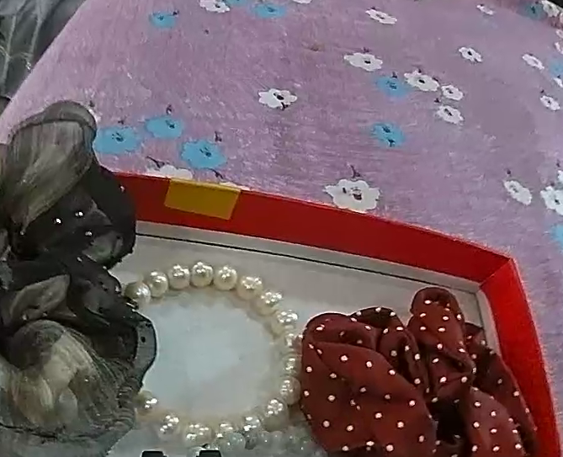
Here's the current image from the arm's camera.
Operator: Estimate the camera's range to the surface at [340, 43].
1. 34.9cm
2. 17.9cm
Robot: 1. 34.9cm
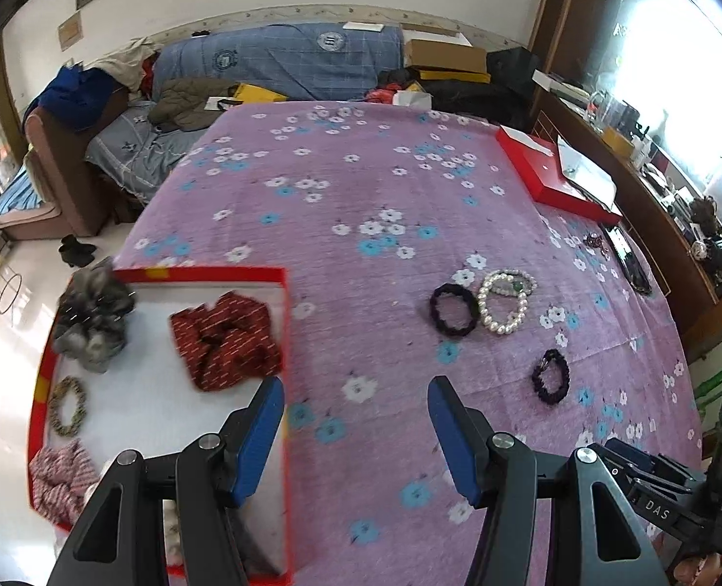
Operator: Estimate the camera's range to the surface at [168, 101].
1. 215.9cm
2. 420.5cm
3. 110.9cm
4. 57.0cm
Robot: 3. 110.9cm
